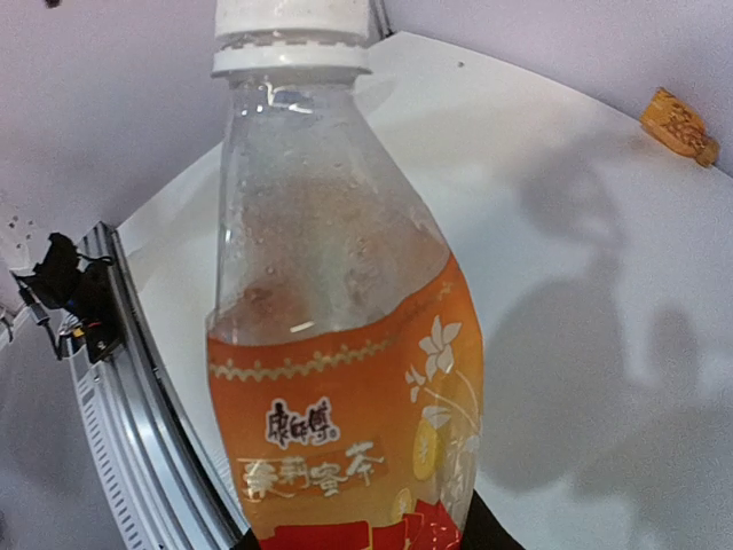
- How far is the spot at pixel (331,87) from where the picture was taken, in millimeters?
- 65 mm
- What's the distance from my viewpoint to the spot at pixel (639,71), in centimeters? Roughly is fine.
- 40 cm
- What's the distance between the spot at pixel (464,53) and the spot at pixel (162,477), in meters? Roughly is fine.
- 0.79 m
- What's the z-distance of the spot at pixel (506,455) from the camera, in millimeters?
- 289 mm
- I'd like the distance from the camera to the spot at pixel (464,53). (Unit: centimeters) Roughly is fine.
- 62 cm
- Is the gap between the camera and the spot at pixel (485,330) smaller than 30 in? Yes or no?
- Yes
